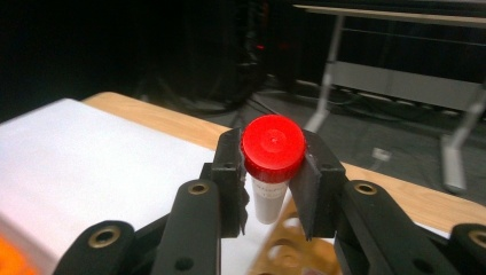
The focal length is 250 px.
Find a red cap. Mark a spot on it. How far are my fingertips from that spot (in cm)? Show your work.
Where the fingertips would meet: pixel (262, 151), depth ≈ 11.2 cm
Red cap: pixel (272, 139), depth ≈ 7.0 cm
Ahead = object depth - fingertip depth = 7.0 - 11.2 = -4.2 cm
Right of the fingertips ≈ -0.1 cm
Down from the fingertips ≈ -0.6 cm
Straight-line distance = √(ahead² + right² + down²) = √((-4.2)² + (-0.1)² + (-0.6)²) = 4.2 cm
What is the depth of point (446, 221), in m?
0.327
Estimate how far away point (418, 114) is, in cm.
179.3
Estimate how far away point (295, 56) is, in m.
1.597
